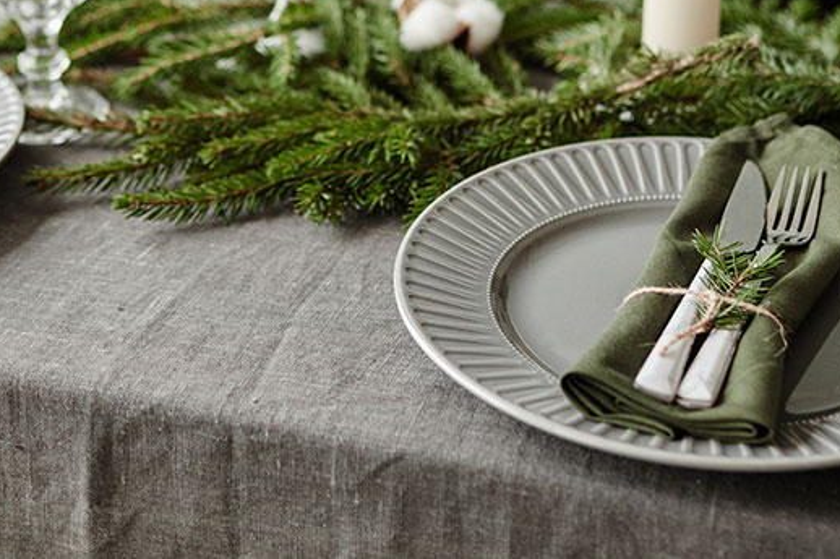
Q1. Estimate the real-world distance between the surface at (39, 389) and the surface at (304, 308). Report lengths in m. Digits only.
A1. 0.120

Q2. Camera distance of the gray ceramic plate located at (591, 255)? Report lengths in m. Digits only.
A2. 0.963

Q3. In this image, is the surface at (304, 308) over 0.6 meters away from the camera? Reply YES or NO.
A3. YES

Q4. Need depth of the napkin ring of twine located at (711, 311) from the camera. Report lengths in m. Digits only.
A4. 0.876

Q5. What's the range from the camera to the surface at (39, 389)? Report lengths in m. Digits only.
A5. 0.915

